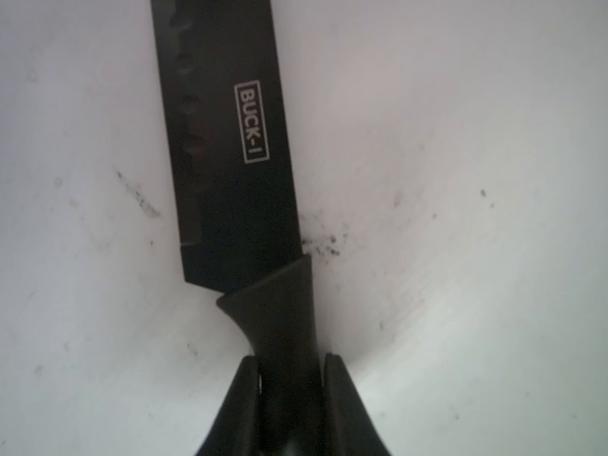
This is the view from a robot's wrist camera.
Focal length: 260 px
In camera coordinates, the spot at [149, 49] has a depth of 86 mm.
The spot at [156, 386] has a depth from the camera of 102 mm.
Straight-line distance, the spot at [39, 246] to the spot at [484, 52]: 174 mm.
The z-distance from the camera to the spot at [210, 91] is 88 mm.
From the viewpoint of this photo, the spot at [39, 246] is 94 mm away.
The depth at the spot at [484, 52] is 88 mm.
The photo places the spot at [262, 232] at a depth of 92 mm.
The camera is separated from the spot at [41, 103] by 88 mm.
